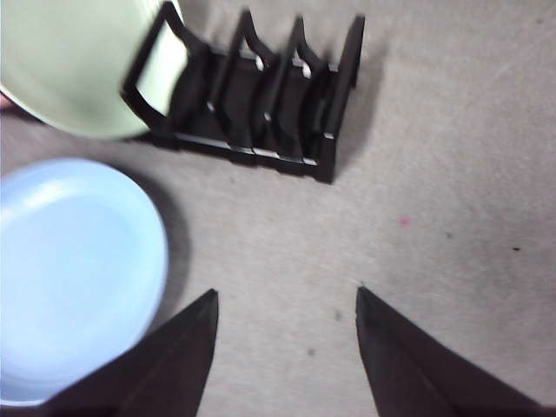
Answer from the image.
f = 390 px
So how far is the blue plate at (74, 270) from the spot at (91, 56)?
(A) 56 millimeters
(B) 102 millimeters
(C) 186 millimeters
(C) 186 millimeters

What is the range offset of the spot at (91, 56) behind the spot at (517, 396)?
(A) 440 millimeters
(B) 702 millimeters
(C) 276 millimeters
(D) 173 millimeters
(C) 276 millimeters

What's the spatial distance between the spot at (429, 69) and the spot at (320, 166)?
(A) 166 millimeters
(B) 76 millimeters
(A) 166 millimeters

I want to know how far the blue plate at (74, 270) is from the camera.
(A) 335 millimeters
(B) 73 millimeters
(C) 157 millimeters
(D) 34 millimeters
(A) 335 millimeters

